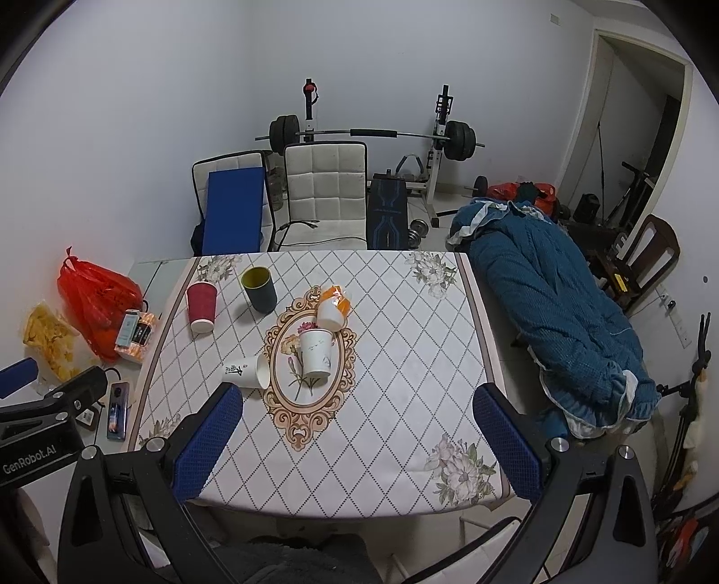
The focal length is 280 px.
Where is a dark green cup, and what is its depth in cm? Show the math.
Location: (259, 289)
Edges: (246, 294), (274, 286)
Size in pixels = √((274 - 246)² + (294 - 286)²) = 29 px
Physical size ≈ 6.7 cm
Distance from the camera = focal length · physical size / size in pixels = 280 · 6.7 / 29 = 64.7 cm
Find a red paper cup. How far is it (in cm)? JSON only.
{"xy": [201, 307], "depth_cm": 60.1}
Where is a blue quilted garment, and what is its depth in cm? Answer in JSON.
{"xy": [557, 315], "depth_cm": 104.0}
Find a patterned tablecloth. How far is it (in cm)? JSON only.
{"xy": [405, 360], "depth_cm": 59.7}
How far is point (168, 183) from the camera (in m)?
0.937
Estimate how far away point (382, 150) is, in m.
2.073
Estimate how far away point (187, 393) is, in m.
0.529
